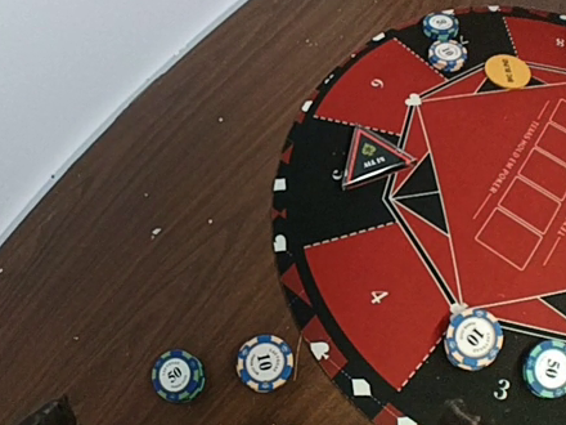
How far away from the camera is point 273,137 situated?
419 millimetres

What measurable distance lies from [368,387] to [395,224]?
0.421 feet

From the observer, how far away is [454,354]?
10.47 inches

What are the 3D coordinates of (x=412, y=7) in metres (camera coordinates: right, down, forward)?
(0.161, -0.248, 0.473)

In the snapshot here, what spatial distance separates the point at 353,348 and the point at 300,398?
0.052 metres

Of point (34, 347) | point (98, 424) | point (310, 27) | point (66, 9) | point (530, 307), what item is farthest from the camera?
point (310, 27)

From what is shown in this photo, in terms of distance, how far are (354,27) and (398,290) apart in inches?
12.59

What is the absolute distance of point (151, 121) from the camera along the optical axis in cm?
47.8

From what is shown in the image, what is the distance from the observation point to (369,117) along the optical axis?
1.311 feet

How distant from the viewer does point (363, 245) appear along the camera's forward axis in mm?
337

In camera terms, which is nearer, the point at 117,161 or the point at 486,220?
the point at 486,220

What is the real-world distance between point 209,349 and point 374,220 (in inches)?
6.57

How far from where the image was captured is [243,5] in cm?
55.9

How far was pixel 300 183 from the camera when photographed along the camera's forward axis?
1.248 feet

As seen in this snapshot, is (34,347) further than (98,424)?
Yes

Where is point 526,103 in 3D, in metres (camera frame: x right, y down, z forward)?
(0.235, -0.102, 0.364)

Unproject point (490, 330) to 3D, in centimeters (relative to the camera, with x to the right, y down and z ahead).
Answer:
(14.3, 8.0, 26.7)

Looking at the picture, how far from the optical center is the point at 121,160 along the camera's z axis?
1.507ft

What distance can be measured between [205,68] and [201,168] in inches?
6.09

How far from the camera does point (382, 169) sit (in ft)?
1.201

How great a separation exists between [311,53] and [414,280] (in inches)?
11.23

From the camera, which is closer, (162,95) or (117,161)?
(117,161)

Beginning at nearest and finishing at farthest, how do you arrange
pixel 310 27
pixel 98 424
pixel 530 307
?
pixel 530 307, pixel 98 424, pixel 310 27
